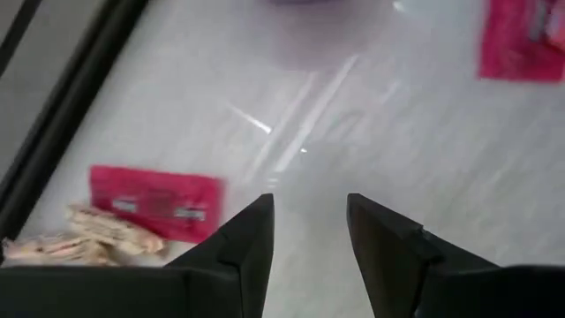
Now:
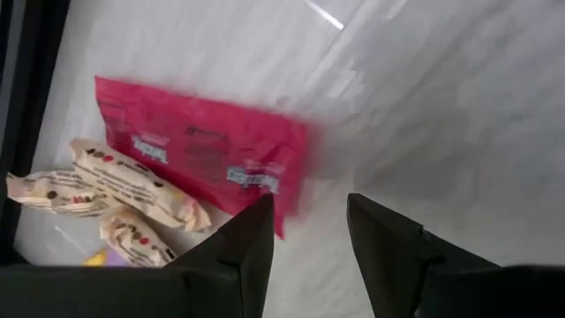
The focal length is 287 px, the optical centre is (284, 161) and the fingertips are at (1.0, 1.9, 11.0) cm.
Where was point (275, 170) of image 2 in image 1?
[204, 206]
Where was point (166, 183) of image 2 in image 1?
[134, 224]
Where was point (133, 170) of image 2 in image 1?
[113, 219]
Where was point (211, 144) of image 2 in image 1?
[164, 197]
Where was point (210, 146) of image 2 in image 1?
[164, 198]
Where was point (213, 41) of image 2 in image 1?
[172, 142]
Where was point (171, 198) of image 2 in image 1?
[138, 233]
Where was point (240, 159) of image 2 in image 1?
[182, 203]
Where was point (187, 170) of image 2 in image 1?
[149, 215]
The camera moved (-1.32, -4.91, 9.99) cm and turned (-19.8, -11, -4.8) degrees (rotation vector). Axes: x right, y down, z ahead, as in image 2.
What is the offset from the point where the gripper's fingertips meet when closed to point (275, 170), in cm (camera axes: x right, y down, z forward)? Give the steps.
In image 1: (204, 206)
Lens distortion: small
With the camera's turn undone = (204, 206) rotated by (19.8, 11, 4.8) degrees = (262, 101)
Disparity in y = 101 - 170 = -69 px
Pixels from centre = 101 - 161 = -60 px
Depth = (focal length * move down - pixels from centre * move ahead) / disparity = (287 * (-4.91) - (-60) * 9.99) / (-69) = (-1409.17 - (-599.4)) / (-69) = -809.77 / (-69) = 11.7 cm
Right of the camera = (x - centre x) * depth / focal length = (275 - 284) * 11.7 / 287 = -0.4 cm
Down from the camera = (y - centre y) * depth / focal length = (170 - 161) * 11.7 / 287 = 0.4 cm
From the fingertips = (right, down, depth) - fingertips = (-0.4, 0.4, 11.7) - (1.0, 1.9, 11.0) = (-1.4, -1.5, 0.7) cm
Would closing now pinch that exact spot? maybe
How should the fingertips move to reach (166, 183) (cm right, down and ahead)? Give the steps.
In image 1: (134, 224)
Lens distortion: small
With the camera's turn undone = (134, 224) rotated by (19.8, 11, 4.8) degrees = (199, 113)
Disparity in y = 113 - 183 = -70 px
Pixels from centre = 113 - 161 = -48 px
Depth = (focal length * move down - pixels from centre * move ahead) / disparity = (287 * (-4.91) - (-48) * 9.99) / (-70) = (-1409.17 - (-479.52)) / (-70) = -929.65 / (-70) = 13.3 cm
Right of the camera = (x - centre x) * depth / focal length = (166 - 284) * 13.3 / 287 = -5.5 cm
Down from the camera = (y - centre y) * depth / focal length = (183 - 161) * 13.3 / 287 = 1.0 cm
From the fingertips = (right, down, depth) - fingertips = (-5.5, 1.0, 13.3) - (1.0, 1.9, 11.0) = (-6.5, -0.9, 2.3) cm
Would closing now pinch that exact spot? no
